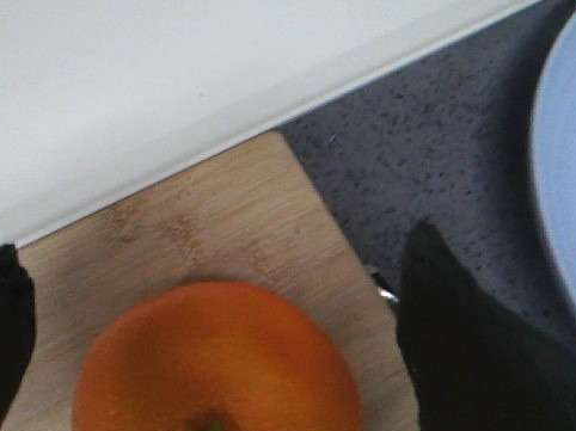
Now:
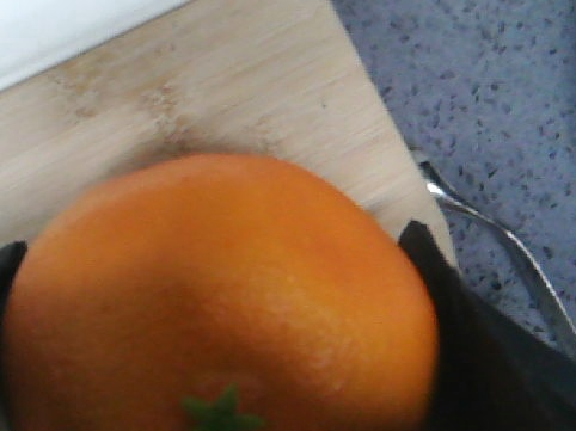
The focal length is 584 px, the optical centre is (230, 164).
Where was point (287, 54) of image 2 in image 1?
[269, 196]
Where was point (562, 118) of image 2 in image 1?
[481, 241]
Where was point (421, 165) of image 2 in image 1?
[373, 275]
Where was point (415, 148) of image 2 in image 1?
[368, 263]
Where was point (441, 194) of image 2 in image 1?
[390, 296]
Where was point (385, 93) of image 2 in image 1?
[345, 223]
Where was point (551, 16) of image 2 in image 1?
[464, 167]
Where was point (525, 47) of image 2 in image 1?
[447, 189]
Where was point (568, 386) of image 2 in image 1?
on the gripper
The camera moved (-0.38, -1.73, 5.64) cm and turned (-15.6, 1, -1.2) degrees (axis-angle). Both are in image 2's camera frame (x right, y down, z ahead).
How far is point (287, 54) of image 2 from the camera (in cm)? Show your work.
Match in image 1: (269, 196)
Lens distortion: small
Without the rotation = (269, 196) rotated by (15.6, -1, 1.2) degrees = (260, 36)
Parallax in x = 260 - 287 = -27 px
Pixels from centre = 260 - 230 = 30 px
Depth = (focal length · move right - pixels from centre · move ahead) / parallax = (584 · (-0.38) - 30 · 5.64) / (-27) = (-221.92 - 169.2) / (-27) = -391.12 / (-27) = 14.5 cm
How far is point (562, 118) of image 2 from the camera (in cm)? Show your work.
Match in image 1: (481, 241)
Lens distortion: small
Without the rotation = (481, 241) rotated by (15.6, -1, 1.2) degrees = (469, 86)
Parallax in x = 469 - 562 = -93 px
Pixels from centre = 469 - 230 = 239 px
Depth = (focal length · move right - pixels from centre · move ahead) / parallax = (584 · (-0.38) - 239 · 5.64) / (-93) = (-221.92 - 1347.96) / (-93) = -1569.88 / (-93) = 16.9 cm
